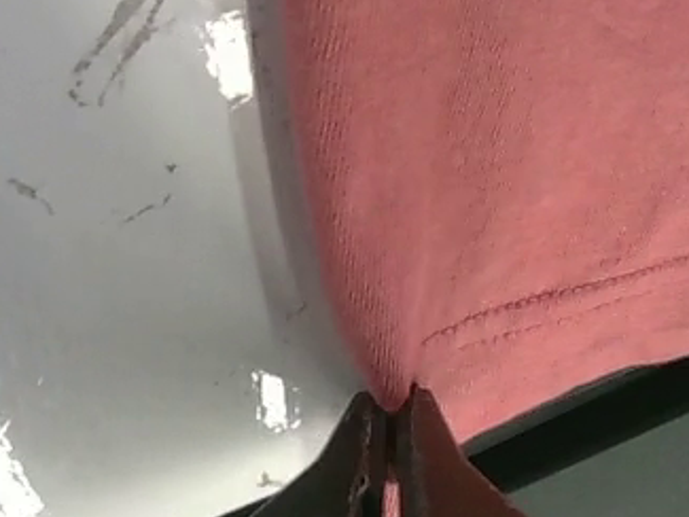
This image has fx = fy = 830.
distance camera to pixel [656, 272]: 15.8 centimeters
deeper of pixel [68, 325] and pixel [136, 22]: pixel [68, 325]
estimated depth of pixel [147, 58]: 9.7 centimeters
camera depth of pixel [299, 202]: 11.9 centimeters
